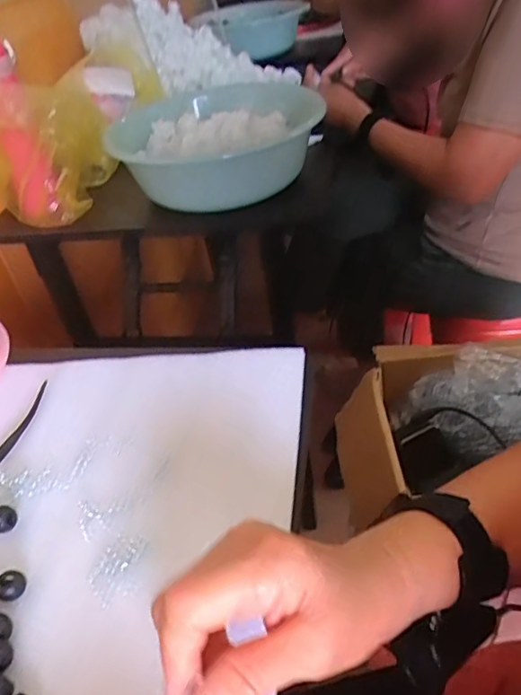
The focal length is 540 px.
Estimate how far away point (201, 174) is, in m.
0.720
